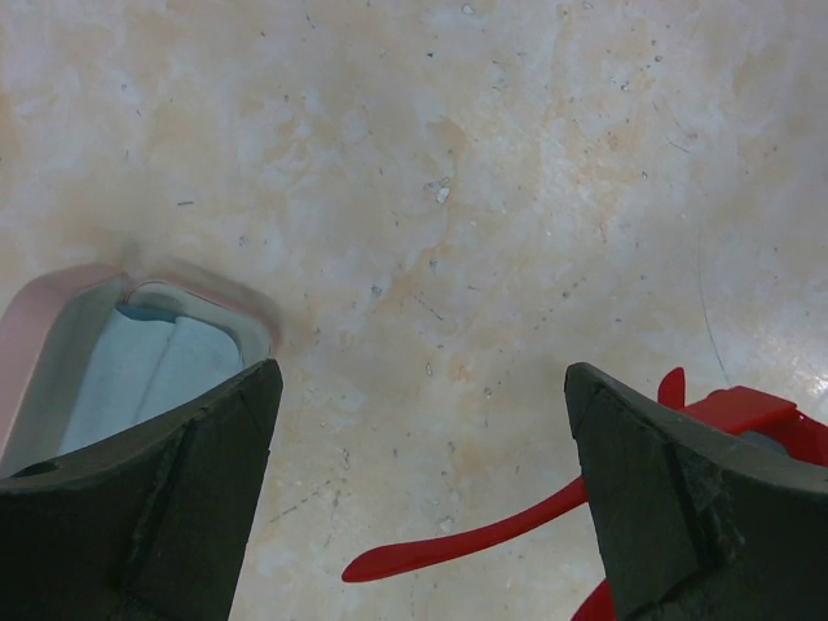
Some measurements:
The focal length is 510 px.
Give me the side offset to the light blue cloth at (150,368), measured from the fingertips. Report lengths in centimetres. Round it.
Should be 13 centimeters left.

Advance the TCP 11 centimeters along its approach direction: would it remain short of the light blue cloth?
No

